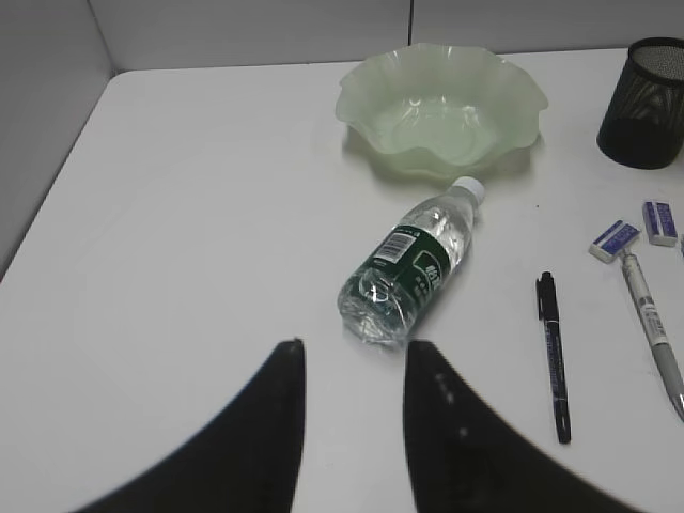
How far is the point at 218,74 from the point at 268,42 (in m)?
0.079

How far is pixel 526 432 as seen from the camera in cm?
35.4

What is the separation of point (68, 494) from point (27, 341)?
13.8cm

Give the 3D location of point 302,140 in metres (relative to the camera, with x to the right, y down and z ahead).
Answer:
(-0.045, -0.108, 0.592)

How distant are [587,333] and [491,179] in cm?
18.9

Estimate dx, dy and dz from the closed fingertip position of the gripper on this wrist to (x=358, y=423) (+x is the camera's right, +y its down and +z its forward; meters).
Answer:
(0.008, 0.094, 0.243)

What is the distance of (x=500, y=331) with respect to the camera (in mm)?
408

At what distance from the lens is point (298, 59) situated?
2.317 feet

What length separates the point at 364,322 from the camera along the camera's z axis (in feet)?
1.279

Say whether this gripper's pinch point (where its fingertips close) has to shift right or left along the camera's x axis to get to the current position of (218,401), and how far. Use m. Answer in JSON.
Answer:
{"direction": "left", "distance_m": 0.091}

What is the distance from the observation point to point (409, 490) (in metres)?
0.332

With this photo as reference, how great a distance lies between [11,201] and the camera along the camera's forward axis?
1.630 feet

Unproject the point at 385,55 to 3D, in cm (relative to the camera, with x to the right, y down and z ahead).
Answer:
(4.9, -20.8, 60.6)

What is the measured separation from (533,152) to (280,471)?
534 millimetres

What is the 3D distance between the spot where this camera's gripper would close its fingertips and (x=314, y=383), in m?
0.275

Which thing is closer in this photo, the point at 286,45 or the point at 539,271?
the point at 539,271

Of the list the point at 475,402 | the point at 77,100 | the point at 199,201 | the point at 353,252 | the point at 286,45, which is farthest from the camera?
the point at 286,45

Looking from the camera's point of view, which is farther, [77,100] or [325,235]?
[77,100]

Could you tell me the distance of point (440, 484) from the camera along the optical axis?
84 millimetres

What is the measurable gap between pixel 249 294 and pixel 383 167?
8.05 inches

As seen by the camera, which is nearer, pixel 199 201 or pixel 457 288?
pixel 457 288

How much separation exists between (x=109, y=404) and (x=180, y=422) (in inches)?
2.20

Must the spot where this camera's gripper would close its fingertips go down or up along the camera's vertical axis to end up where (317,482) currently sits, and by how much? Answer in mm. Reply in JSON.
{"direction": "down", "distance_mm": 122}

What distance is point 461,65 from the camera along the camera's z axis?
0.610 m

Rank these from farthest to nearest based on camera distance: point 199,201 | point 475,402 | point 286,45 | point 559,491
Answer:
point 286,45
point 199,201
point 475,402
point 559,491

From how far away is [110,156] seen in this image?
58.4 centimetres

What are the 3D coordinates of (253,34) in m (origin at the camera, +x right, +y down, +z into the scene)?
(-0.114, -0.259, 0.680)
